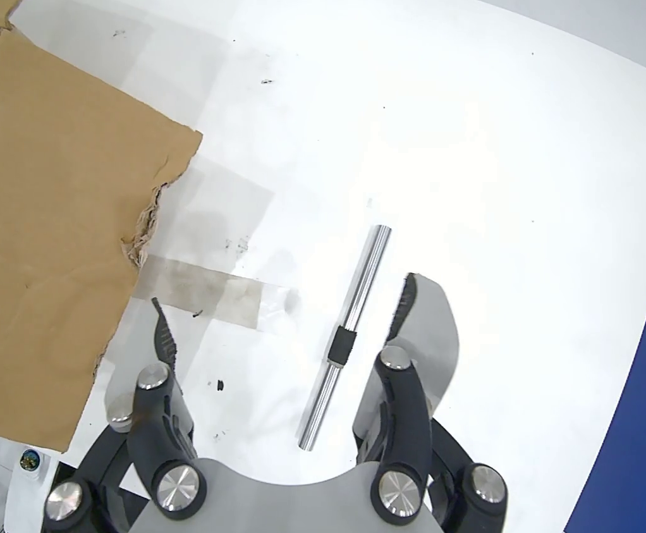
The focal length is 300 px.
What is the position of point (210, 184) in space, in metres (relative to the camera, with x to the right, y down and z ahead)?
(-0.116, -0.082, 0.300)

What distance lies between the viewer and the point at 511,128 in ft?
1.015

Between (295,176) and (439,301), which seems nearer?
(439,301)

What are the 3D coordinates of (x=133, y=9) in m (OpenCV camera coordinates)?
(-0.206, -0.281, 0.311)

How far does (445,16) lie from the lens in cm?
31.5

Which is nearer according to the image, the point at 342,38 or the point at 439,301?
the point at 439,301

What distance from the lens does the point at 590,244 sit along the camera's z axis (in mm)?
303

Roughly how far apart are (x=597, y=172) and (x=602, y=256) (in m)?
0.084

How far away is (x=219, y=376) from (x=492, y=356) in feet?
0.882

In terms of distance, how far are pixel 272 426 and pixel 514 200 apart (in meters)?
0.327

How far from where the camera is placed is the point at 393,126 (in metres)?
0.307

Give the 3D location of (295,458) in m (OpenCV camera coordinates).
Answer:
(-0.029, 0.191, 0.285)

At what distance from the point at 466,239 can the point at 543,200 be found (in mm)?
89

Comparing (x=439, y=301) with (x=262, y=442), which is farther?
(x=262, y=442)

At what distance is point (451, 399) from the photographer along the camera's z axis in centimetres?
29.2

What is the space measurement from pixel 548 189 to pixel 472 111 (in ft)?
0.353

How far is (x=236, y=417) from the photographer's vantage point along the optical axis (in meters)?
0.286

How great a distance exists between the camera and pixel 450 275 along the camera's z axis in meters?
0.299

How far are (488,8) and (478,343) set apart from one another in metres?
0.345

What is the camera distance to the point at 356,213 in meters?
0.301

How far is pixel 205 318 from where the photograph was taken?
0.291 m
